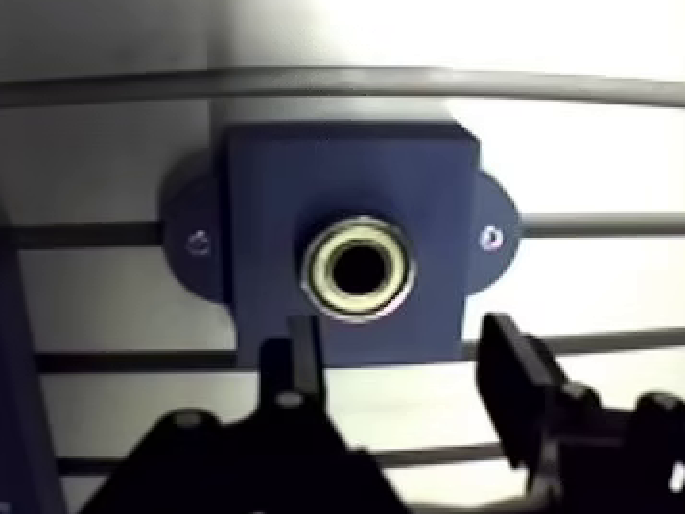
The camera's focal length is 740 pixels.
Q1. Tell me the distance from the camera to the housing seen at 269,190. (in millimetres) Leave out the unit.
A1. 212

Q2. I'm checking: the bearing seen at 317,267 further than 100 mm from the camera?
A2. yes

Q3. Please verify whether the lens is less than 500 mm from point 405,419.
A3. yes

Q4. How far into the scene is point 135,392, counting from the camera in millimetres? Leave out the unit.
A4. 263

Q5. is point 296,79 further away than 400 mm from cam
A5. no

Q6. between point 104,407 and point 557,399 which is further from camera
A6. point 104,407

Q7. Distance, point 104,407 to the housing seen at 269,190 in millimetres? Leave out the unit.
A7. 115

